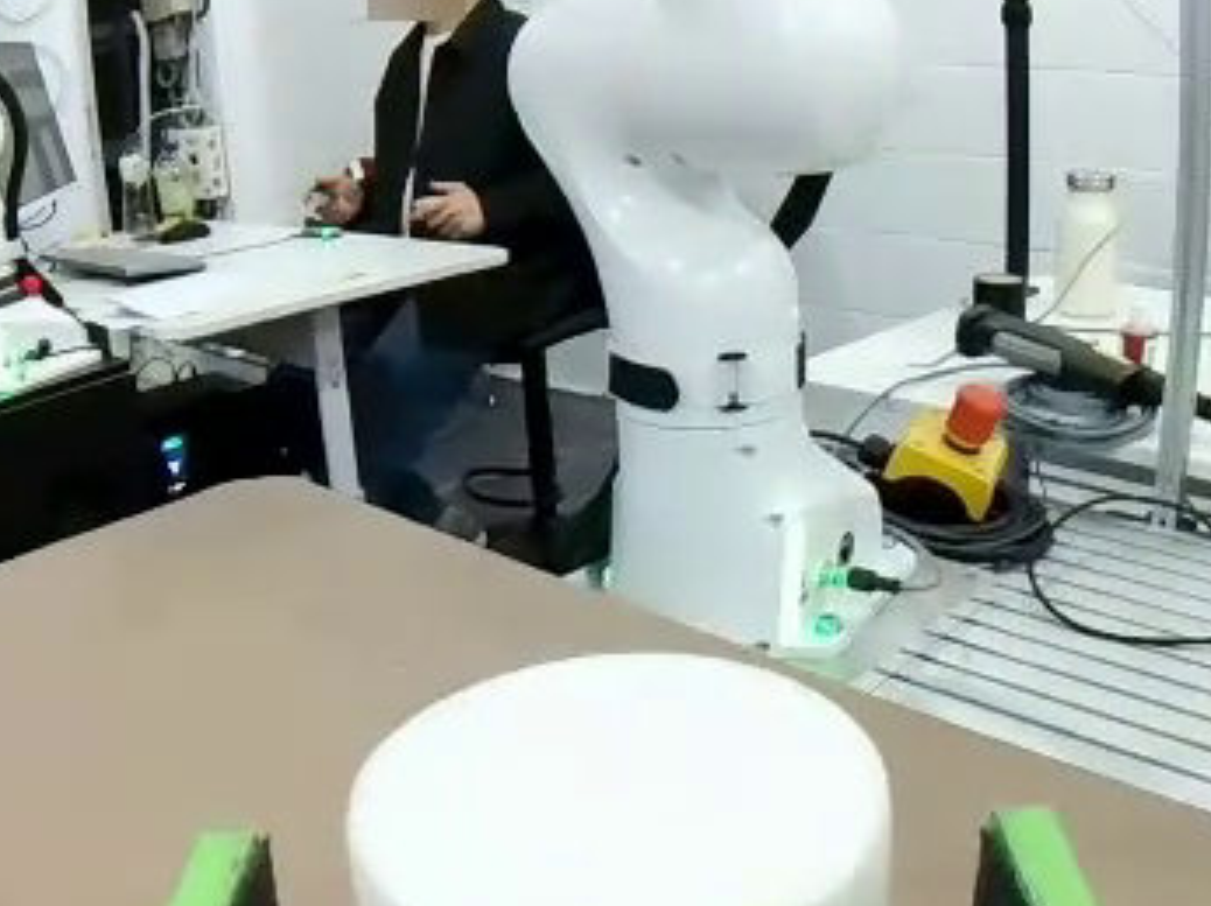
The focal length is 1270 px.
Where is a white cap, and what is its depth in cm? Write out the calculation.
Position in the image: (617, 858)
Edge pixels: (358, 895), (887, 842)
Size in pixels = sqrt((887 - 358)**2 + (895 - 842)**2) = 532 px
Real size ~ 4.8 cm
Distance = focal length * real size / size in pixels = 1270 * 4.8 / 532 = 11.5 cm
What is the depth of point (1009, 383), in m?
1.02
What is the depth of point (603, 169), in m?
0.69
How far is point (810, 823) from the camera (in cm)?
11.1
